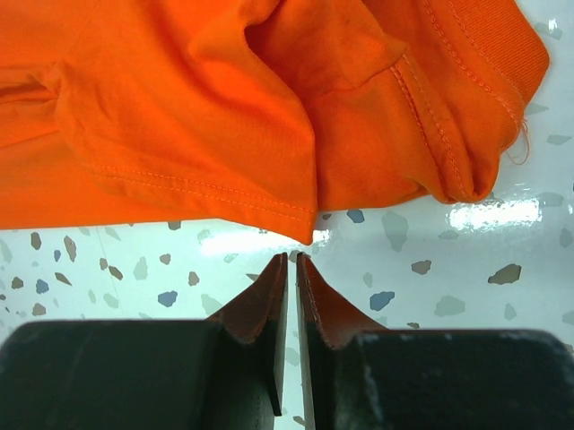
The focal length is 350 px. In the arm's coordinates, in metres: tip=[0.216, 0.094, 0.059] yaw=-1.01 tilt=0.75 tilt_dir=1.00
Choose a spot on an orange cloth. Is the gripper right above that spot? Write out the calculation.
Orange cloth: at (254, 112)
Going straight down, the gripper lands at: (325, 235)
Offset right in the image: about -0.029 m
Offset up in the image: about 0.064 m
Image right, in the arm's axes = (cos(yaw), sin(yaw)) = (cos(-1.01), sin(-1.01)) = (0.532, -0.847)
Image up, in the arm's axes = (-sin(yaw), cos(yaw)) = (0.847, 0.532)
Move = offset right * image right + offset up * image up = -0.029 * (0.532, -0.847) + 0.064 * (0.847, 0.532) = (0.039, 0.059) m
New position = tip + move = (0.216, 0.094) + (0.039, 0.059) = (0.255, 0.153) m
Length of the move = sqrt(0.039^2 + 0.059^2) = 0.071 m
Lined up (within 0.02 m)? 0.071 >= 0.02, so no
